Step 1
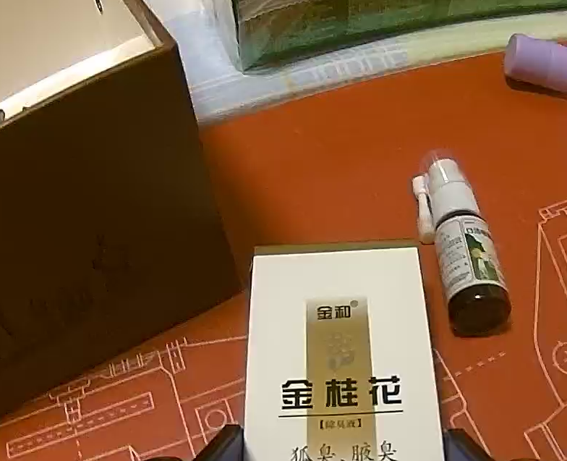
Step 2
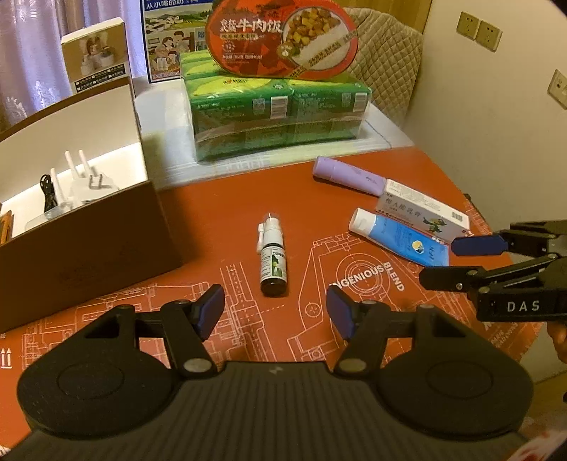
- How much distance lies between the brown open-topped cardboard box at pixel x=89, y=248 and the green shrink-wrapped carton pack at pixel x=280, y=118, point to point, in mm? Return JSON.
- {"answer_mm": 276}
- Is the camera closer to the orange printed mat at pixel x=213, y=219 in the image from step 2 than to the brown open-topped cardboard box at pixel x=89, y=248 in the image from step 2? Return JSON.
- {"answer": false}
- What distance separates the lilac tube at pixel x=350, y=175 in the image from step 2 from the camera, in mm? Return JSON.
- {"answer_mm": 334}
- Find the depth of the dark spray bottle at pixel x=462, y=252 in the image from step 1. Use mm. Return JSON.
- {"answer_mm": 198}
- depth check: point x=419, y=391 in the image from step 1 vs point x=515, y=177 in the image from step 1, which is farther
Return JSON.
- {"answer": "point x=515, y=177 in the image from step 1"}
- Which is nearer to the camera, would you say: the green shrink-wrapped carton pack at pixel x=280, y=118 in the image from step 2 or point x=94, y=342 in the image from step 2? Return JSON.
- {"answer": "point x=94, y=342 in the image from step 2"}
